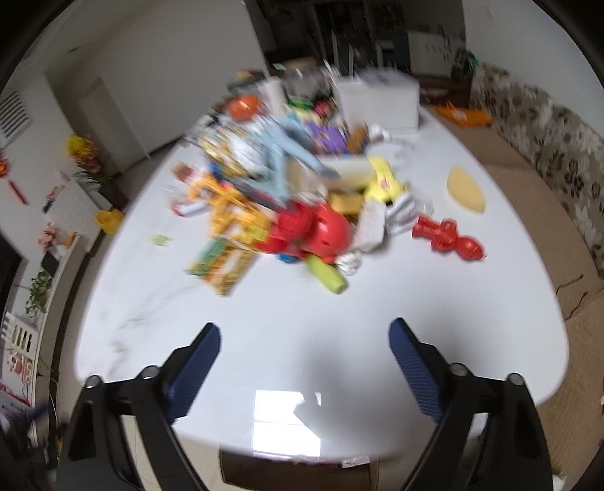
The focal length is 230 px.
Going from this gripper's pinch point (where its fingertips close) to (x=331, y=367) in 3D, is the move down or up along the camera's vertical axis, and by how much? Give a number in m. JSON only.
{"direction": "down", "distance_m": 0.060}

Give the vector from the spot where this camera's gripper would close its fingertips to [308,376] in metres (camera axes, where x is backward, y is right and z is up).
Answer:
(-0.068, 0.003, -0.069)

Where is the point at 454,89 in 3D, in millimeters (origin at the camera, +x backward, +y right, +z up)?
(-1124, 1161, 1334)

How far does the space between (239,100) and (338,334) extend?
698 millimetres

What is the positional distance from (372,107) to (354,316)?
1.262 ft

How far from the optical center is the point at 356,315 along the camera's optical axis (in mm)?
220

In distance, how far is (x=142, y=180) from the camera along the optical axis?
2.533 metres

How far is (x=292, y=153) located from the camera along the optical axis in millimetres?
215

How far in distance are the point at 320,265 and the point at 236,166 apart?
0.560 feet

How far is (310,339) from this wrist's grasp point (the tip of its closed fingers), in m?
0.096

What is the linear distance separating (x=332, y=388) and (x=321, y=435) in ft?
0.153

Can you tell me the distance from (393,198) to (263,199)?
14.8 centimetres

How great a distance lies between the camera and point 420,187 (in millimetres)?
298

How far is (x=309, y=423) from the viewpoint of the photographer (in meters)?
0.172

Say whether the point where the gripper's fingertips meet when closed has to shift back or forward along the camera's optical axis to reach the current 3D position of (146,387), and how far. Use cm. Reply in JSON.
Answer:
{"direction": "back", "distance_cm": 7.1}

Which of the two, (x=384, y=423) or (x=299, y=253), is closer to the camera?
(x=384, y=423)

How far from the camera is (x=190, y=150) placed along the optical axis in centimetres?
60.1

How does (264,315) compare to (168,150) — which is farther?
(168,150)

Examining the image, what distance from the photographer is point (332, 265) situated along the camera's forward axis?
25.1 centimetres

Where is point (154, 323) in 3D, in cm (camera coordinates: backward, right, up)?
(-26.7, -20.8, -8.6)

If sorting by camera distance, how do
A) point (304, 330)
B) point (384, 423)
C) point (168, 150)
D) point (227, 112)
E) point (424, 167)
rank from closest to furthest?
point (384, 423) < point (304, 330) < point (424, 167) < point (227, 112) < point (168, 150)

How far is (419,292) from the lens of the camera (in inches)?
8.53

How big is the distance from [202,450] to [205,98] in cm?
367.1

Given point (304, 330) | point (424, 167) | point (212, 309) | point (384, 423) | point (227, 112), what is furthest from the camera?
point (227, 112)

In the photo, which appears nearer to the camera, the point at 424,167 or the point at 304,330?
the point at 304,330

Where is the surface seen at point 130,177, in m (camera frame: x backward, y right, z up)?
(-2.878, -2.907, 1.415)

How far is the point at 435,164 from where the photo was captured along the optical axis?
0.322m
